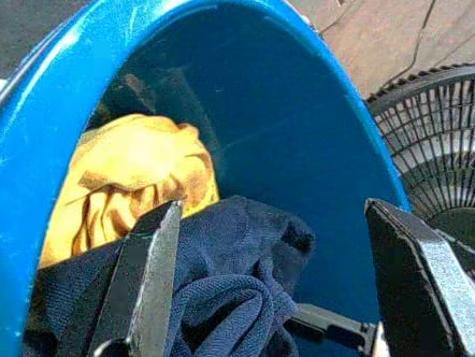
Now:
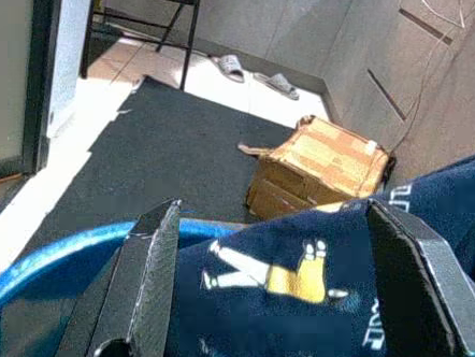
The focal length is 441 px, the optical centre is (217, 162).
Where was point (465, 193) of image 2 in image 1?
moved
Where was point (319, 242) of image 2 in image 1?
moved
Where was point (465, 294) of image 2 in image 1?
on the gripper
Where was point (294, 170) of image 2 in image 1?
hidden
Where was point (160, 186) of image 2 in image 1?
[69, 2]
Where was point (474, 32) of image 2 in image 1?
out of view
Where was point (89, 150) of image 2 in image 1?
out of view
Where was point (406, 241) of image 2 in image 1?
on the gripper
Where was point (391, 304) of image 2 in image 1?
on the gripper
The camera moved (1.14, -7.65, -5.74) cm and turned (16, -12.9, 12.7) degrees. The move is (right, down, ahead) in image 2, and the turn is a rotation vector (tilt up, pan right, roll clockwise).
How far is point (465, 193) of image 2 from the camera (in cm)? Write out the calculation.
Match in image 1: it moved, so can't triangulate
Depth: about 21.9 cm
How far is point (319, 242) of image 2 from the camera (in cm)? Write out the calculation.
Match in image 1: it moved, so can't triangulate
Depth: about 23.6 cm
